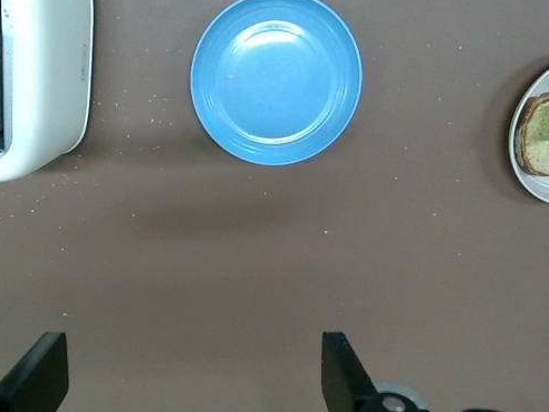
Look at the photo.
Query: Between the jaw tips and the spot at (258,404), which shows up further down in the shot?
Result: The spot at (258,404).
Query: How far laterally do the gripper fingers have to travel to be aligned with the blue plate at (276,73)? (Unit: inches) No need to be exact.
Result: 3 inches to the right.
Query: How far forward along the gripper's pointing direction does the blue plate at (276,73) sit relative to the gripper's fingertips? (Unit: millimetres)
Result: About 364 millimetres.
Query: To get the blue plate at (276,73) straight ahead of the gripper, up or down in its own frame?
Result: Up.
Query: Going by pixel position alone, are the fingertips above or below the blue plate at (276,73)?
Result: Below.
